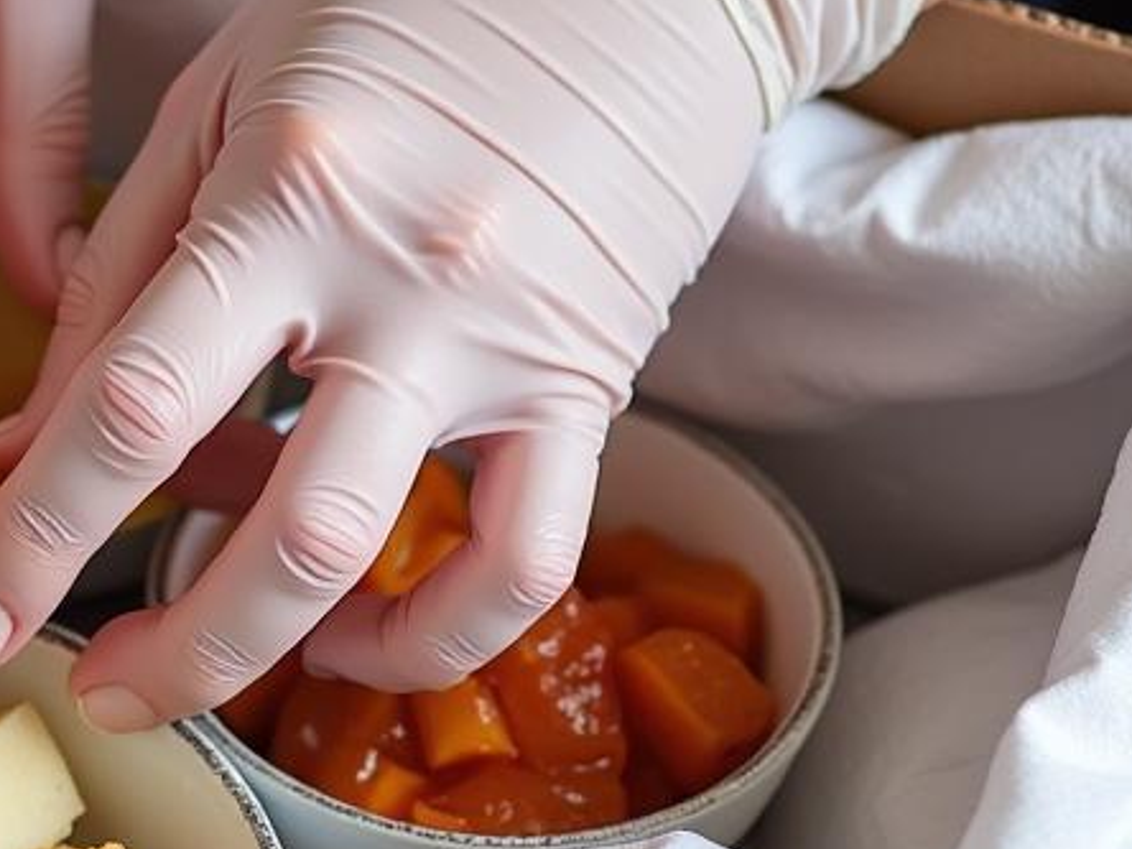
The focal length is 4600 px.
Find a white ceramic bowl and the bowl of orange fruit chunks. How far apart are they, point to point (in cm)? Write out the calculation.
White ceramic bowl: at (121, 801), depth ≈ 72.5 cm
Bowl of orange fruit chunks: at (557, 699), depth ≈ 73.3 cm
Gap across the image ≈ 7.2 cm
Depth gap = 73.3 - 72.5 = 0.8 cm
Distance = sqrt(gap across the image^2 + depth gap^2) = sqrt(7.2^2 + 0.8^2) = 7.2 cm
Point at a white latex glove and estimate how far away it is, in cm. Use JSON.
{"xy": [452, 202], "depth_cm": 69.4}
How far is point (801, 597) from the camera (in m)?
0.746
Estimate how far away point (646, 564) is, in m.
0.768
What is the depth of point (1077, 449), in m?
0.756
